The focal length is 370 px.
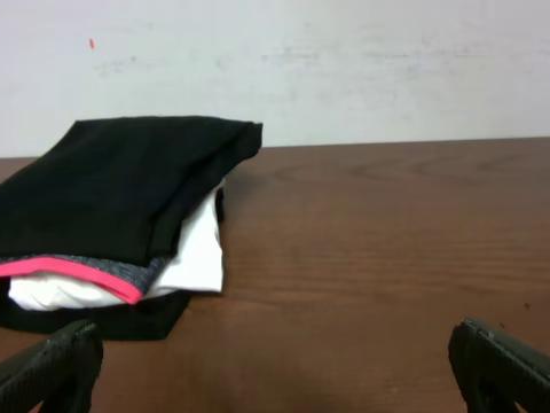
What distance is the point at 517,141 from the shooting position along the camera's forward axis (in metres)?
0.63

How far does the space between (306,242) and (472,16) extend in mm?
428

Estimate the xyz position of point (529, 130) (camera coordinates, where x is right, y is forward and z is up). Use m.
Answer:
(0.442, 0.636, 0.132)

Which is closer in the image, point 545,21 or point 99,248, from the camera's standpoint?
point 99,248

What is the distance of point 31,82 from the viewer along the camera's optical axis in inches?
21.55

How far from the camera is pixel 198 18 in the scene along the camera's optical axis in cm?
51.8

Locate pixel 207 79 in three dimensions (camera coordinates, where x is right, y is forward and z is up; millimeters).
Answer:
(-101, 561, 190)

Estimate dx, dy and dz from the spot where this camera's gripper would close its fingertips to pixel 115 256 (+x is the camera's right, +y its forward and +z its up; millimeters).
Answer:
(-115, 173, -2)

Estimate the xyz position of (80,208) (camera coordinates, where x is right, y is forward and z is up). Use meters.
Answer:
(-0.153, 0.293, -0.001)

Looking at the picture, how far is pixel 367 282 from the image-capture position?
346 millimetres

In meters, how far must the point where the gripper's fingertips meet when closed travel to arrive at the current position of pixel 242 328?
0.22

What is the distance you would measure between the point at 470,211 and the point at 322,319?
254mm

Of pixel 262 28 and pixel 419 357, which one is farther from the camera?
pixel 262 28

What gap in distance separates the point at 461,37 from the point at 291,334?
50.9 cm

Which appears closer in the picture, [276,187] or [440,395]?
[440,395]

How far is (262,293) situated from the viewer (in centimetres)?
33.7

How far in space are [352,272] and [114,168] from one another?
241 millimetres

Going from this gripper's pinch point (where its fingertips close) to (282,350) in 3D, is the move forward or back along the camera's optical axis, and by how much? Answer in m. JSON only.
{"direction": "forward", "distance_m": 0.190}

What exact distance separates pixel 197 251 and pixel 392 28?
1.454 ft

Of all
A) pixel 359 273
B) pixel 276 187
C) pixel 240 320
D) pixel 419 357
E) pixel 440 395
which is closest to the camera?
pixel 440 395

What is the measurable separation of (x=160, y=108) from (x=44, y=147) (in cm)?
20.6

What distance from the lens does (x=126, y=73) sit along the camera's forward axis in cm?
55.0

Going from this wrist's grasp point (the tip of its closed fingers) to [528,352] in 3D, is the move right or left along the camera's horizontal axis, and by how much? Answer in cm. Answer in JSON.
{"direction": "right", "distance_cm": 5.0}

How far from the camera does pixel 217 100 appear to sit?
1.896 feet

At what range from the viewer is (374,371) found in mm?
268

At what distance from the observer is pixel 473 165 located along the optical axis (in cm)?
55.2

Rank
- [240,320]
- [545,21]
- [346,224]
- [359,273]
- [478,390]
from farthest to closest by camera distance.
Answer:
[545,21], [346,224], [359,273], [240,320], [478,390]
